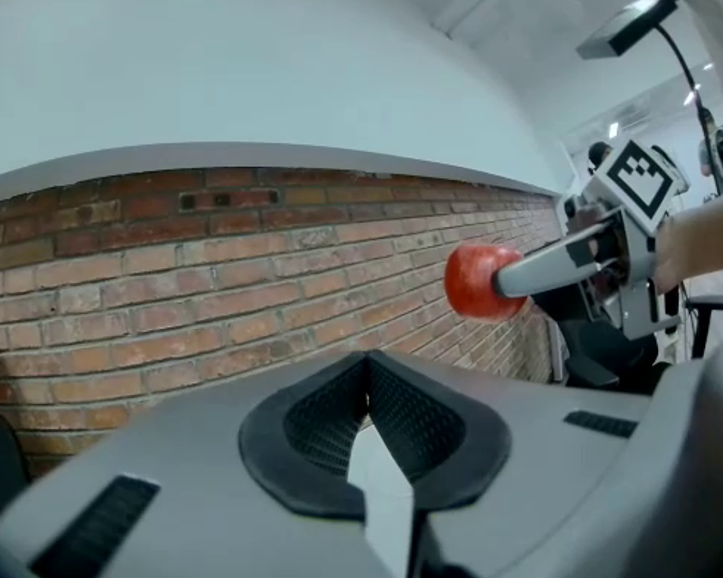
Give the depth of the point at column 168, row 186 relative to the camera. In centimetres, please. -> Roughly 35.8 centimetres
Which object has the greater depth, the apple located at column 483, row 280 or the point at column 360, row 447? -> The point at column 360, row 447
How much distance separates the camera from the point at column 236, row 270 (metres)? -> Roughly 0.438 metres
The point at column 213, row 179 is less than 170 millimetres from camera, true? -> No
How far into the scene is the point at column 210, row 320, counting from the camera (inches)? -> Roughly 16.0 inches
